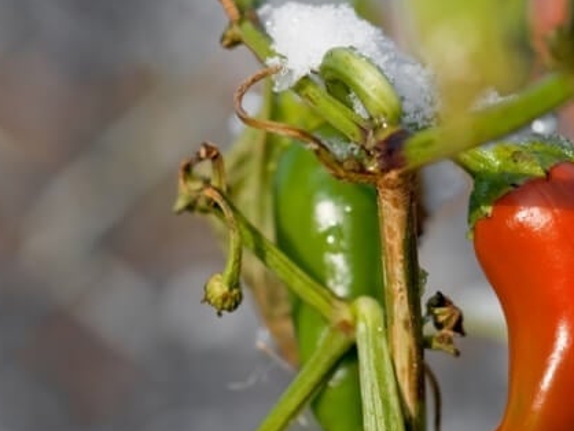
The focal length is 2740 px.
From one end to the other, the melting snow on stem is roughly 3.2 cm.
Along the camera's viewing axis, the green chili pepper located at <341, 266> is 48.0 cm out.
